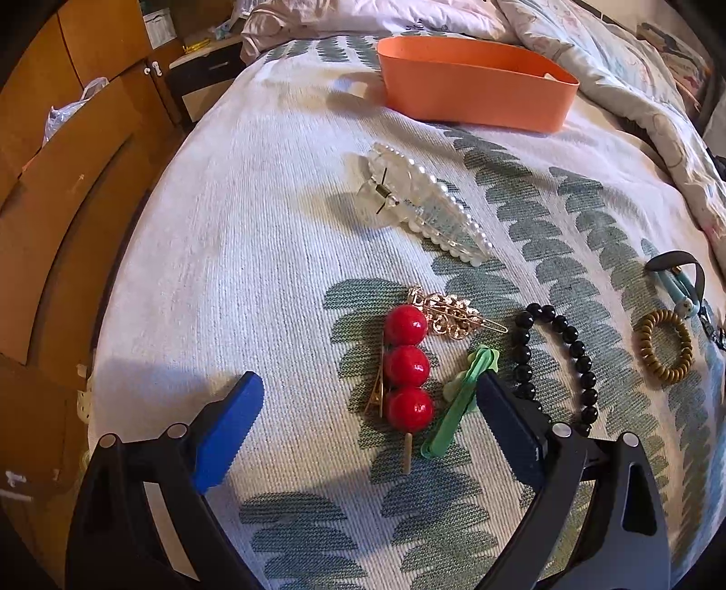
The distance from the point at x=199, y=436 to the bed at x=272, y=227 is 120 mm.
Looking at the point at x=465, y=145 and the bed at x=272, y=227, what sits nearer the lens is the bed at x=272, y=227.
The point at x=312, y=464 lies at roughly 101 mm from the camera.
Along the optical axis, the point at x=146, y=150 is offset behind the point at x=199, y=436 by 645 mm.
